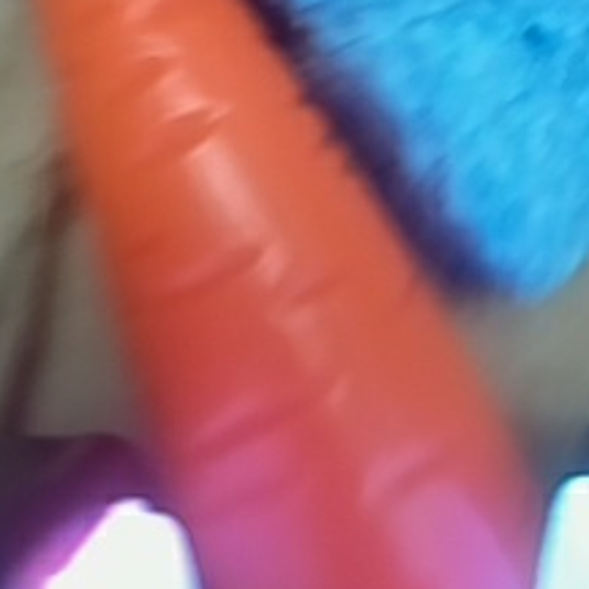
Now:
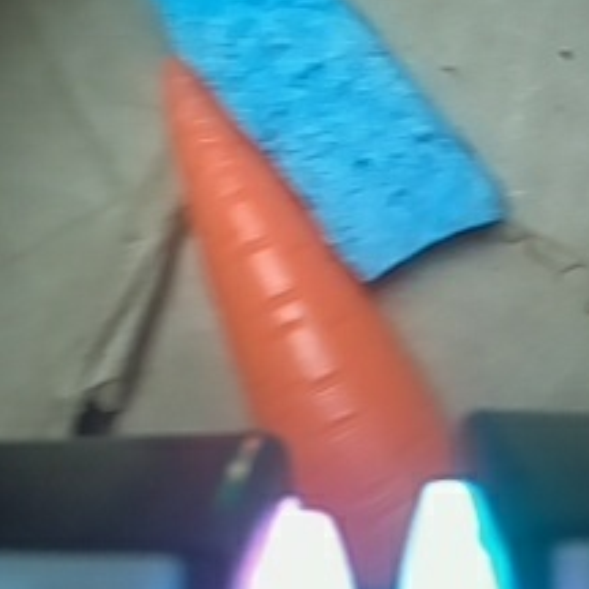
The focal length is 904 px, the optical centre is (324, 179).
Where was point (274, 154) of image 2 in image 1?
[332, 10]
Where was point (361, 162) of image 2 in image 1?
[531, 34]
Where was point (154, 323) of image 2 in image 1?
[2, 395]
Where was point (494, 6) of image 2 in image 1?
out of view
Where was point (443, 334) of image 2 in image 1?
[584, 378]
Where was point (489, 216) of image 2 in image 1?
out of view
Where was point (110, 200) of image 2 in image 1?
out of view
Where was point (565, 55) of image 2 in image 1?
out of view
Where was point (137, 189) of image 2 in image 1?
out of view
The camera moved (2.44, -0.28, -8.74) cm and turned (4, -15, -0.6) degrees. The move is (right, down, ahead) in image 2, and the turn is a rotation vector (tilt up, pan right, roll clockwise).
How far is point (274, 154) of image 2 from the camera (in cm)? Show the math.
Match in image 1: (332, 10)
Lens distortion: small
With the camera's turn undone = (332, 10) rotated by (-4, 15, 0.6) degrees = (575, 71)
Parallax in x = 575 - 274 = 301 px
Pixels from centre = 575 - 324 = 251 px
Depth = (focal length * move right - pixels from centre * move ahead) / parallax = (904 * 2.44 - 251 * (-8.74)) / 301 = (2205.76 - (-2193.74)) / 301 = 4399.5 / 301 = 14.6 cm
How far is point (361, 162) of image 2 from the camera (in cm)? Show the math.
Match in image 1: (531, 34)
Lens distortion: small
With the camera's turn undone = (531, 34) rotated by (-4, 15, 0.6) degrees = (801, 91)
Parallax in x = 801 - 361 = 440 px
Pixels from centre = 801 - 324 = 477 px
Depth = (focal length * move right - pixels from centre * move ahead) / parallax = (904 * 2.44 - 477 * (-8.74)) / 440 = (2205.76 - (-4168.98)) / 440 = 6374.74 / 440 = 14.5 cm
